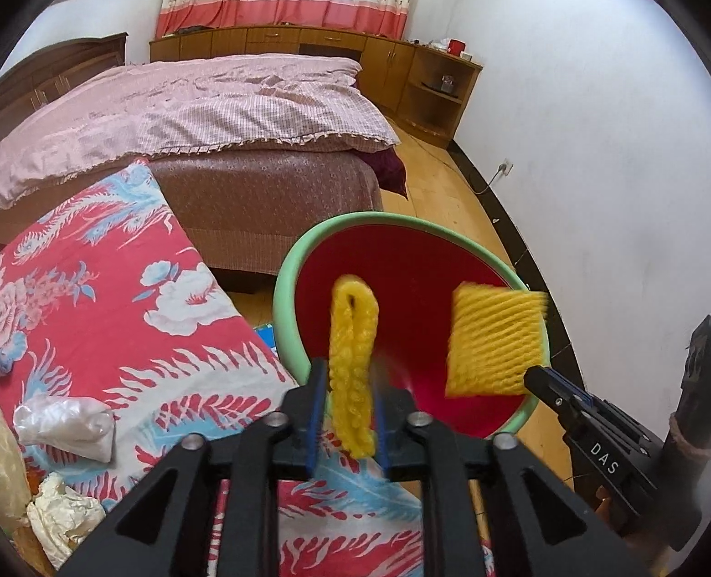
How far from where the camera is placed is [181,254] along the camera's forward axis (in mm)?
179

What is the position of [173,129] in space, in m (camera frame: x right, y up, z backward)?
(-0.403, 0.358, -0.454)

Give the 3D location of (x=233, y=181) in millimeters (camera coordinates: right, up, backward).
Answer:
(-246, 218, -500)

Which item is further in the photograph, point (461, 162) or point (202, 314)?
point (461, 162)

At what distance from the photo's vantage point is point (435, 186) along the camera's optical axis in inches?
60.05

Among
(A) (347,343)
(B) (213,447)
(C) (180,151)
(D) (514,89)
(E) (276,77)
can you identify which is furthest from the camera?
(D) (514,89)

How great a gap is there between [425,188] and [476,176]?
0.432m

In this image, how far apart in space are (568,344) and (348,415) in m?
1.095

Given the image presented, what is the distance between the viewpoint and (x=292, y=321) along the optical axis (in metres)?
0.175

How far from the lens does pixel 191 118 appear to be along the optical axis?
47.3cm

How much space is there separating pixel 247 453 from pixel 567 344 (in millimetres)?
1154

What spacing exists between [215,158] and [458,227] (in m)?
1.143

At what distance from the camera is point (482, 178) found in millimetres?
1535

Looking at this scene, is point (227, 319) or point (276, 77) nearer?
point (227, 319)

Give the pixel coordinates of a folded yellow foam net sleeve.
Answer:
(353, 358)

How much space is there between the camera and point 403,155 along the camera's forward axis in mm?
1713

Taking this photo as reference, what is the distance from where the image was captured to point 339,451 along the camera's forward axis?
122 millimetres

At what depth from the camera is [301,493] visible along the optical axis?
10.5 cm
